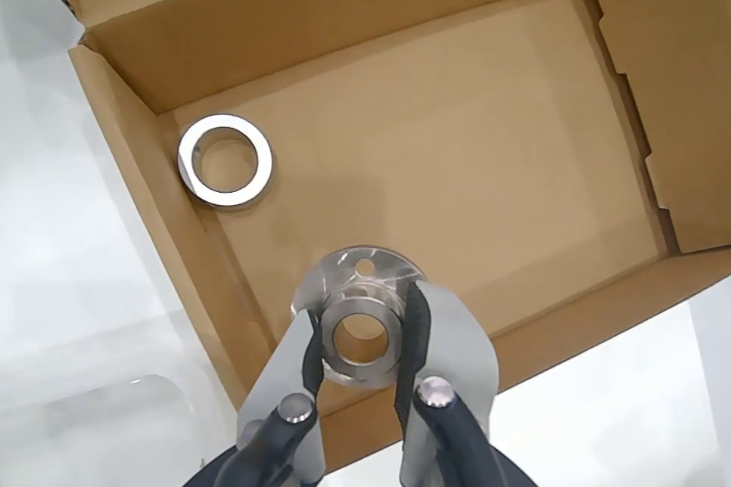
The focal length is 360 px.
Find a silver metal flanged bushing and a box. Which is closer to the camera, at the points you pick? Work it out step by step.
Silver metal flanged bushing: at (191, 145), depth ≈ 19.8 cm
Box: at (524, 97), depth ≈ 23.7 cm
Comparison: 19.8 < 23.7
Answer: silver metal flanged bushing
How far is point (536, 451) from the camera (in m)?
0.254
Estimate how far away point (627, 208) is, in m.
0.252
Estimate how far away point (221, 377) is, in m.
0.160
